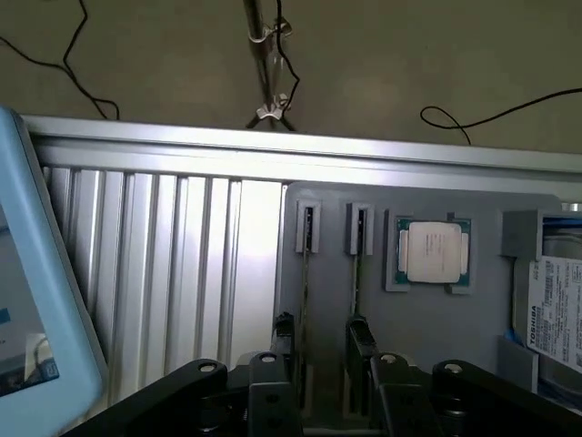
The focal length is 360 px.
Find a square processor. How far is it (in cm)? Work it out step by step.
Location: (431, 248)
Endpoints: (396, 250), (468, 252)
Size in pixels = √((468 − 396)² + (252 − 250)²) = 72 px
Actual size ≈ 5.1 cm
Depth = focal length × actual size / size in pixels = 360 × 5.1 / 72 = 25.5 cm
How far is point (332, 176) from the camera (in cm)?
26.8
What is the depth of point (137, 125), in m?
0.264
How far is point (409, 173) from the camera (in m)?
0.268
